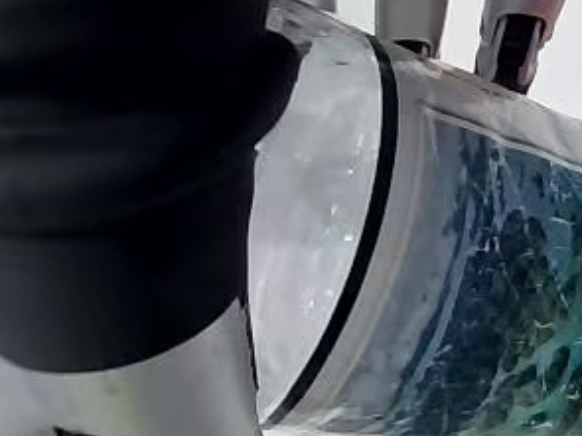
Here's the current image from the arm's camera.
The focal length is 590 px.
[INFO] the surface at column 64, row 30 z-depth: 4.7 cm
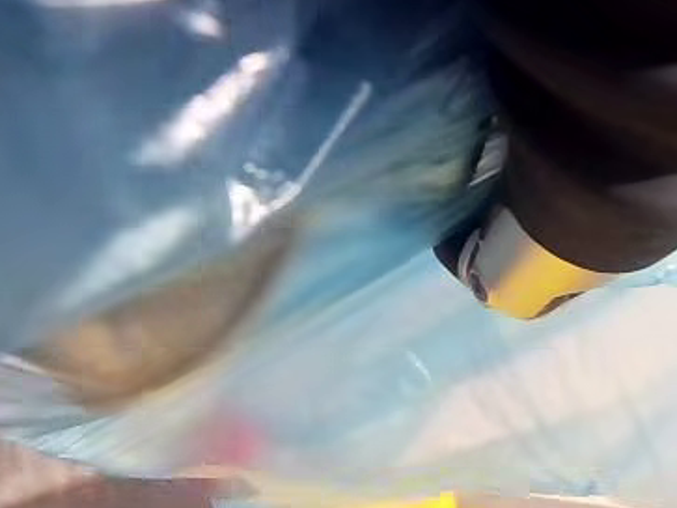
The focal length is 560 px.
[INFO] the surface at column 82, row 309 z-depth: 9.9 cm
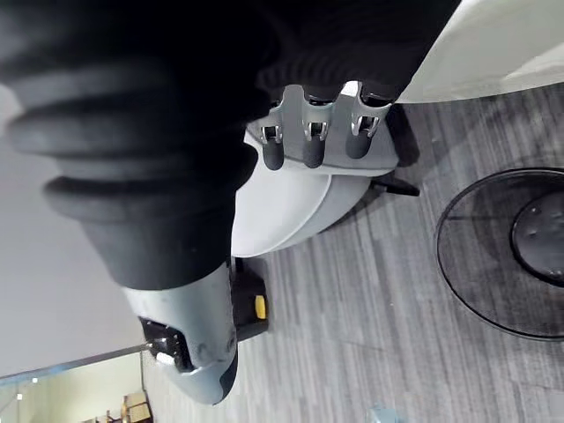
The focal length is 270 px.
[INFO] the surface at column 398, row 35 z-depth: 6.7 cm
